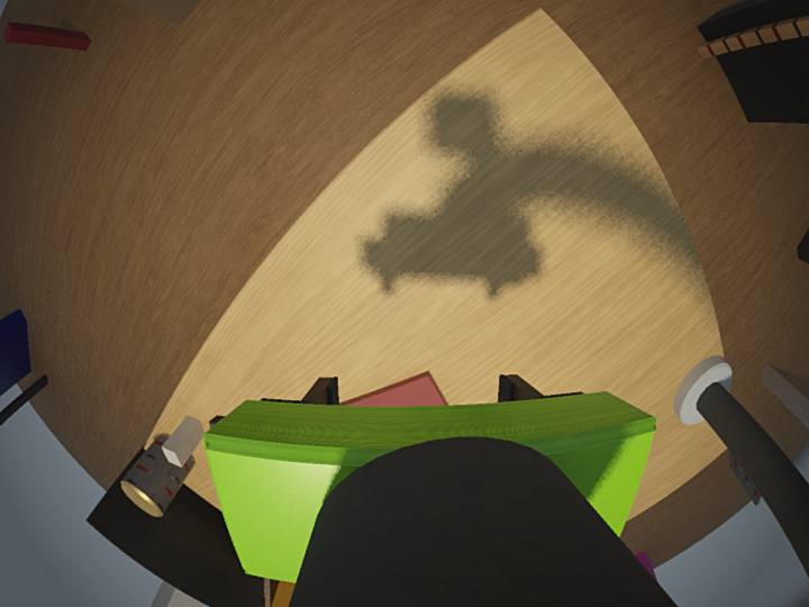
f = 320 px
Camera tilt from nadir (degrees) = 23
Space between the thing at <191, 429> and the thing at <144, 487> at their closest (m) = 0.055
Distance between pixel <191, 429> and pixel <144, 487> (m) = 0.119
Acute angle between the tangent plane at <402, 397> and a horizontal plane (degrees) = 0
